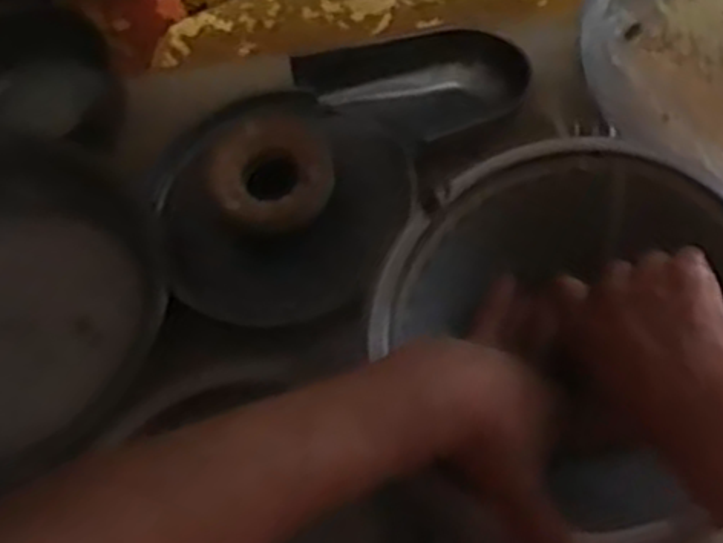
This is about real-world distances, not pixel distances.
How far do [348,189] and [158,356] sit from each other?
213 mm

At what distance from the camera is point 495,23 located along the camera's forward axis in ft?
4.01

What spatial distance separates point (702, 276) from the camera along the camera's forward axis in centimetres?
51.9

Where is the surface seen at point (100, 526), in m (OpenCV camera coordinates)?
(-0.080, 0.081, 0.390)

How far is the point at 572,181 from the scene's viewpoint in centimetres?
61.2

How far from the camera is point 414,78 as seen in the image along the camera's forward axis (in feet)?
3.69

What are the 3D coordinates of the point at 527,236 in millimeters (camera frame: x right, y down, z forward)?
(96, -19, 616)

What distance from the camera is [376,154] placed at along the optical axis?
1.02 m

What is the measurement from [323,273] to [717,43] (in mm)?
445

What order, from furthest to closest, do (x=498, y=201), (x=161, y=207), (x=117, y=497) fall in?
1. (x=161, y=207)
2. (x=498, y=201)
3. (x=117, y=497)

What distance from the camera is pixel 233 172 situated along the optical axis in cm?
98.6

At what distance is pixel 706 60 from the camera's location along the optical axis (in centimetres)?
100.2

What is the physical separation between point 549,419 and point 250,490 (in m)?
0.16

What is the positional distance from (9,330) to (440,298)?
23.31 inches

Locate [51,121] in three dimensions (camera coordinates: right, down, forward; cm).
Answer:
(-31.7, -16.4, 123.8)

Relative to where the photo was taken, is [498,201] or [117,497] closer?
[117,497]

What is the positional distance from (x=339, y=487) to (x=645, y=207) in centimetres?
26.0

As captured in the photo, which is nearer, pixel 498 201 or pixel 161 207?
pixel 498 201

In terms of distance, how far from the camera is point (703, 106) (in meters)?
1.00

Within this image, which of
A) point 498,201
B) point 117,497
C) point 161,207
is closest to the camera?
point 117,497

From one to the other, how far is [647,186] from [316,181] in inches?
16.79

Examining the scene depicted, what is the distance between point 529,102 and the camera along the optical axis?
1.06 m
